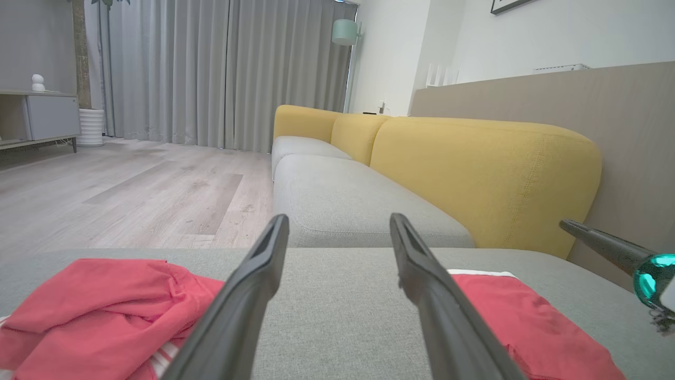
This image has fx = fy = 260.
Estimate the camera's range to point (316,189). The depth is 33.9 in.
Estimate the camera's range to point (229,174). The depth is 86.7 in.
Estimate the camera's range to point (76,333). The depth is 6.9 in.
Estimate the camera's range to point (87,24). The depth is 98.7 in.
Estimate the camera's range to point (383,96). The depth is 92.4 in.
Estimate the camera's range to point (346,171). The depth is 47.1 in.
